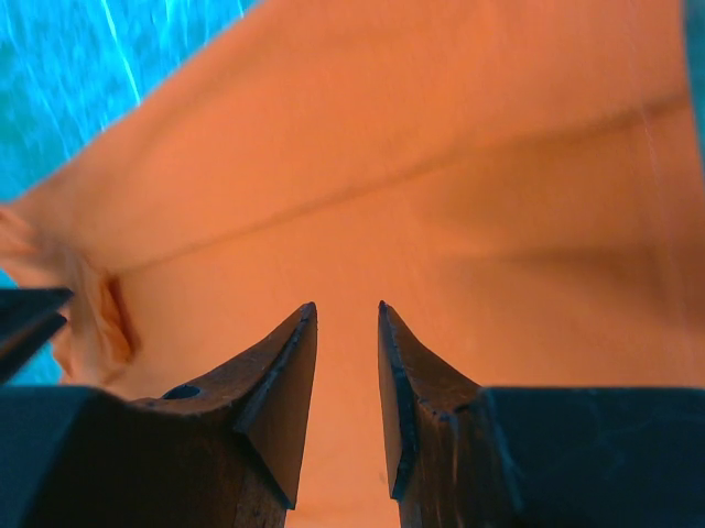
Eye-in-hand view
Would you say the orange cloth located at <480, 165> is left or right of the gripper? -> right
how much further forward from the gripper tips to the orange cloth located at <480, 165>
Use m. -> 0.052
